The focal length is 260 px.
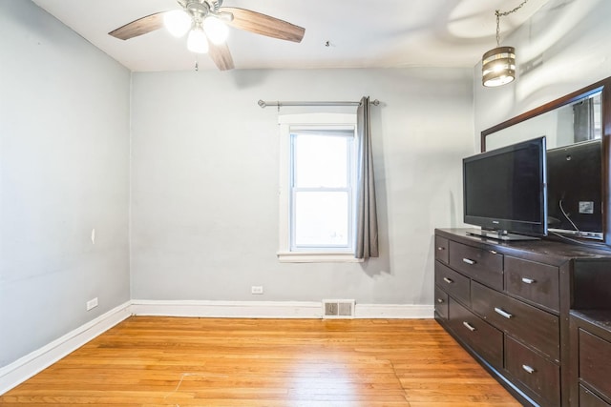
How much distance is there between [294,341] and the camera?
2330mm

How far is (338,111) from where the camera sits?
2832 millimetres

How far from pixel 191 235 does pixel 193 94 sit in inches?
62.0

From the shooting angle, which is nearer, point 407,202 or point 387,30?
point 387,30

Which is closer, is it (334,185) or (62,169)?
(62,169)

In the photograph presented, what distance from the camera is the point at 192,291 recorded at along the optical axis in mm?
2867

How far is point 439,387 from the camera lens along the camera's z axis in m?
1.76

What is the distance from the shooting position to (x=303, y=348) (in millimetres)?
2223

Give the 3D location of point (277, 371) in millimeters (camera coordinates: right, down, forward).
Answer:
(-210, 1254, 1922)

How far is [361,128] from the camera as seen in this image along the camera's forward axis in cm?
271

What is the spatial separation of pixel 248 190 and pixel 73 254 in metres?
1.62

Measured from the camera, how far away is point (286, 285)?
2.85m

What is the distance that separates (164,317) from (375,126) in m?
3.13

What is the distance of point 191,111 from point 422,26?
2405 millimetres

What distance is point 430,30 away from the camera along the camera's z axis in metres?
2.21

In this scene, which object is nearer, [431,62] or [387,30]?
[387,30]

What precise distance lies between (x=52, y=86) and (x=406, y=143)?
3.22 meters

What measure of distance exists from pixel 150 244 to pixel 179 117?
145cm

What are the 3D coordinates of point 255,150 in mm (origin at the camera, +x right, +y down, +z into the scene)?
(-555, -592, 2850)

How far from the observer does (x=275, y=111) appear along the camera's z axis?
2838 millimetres

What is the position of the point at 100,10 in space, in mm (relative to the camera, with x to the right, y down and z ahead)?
(-1584, -1492, 1992)
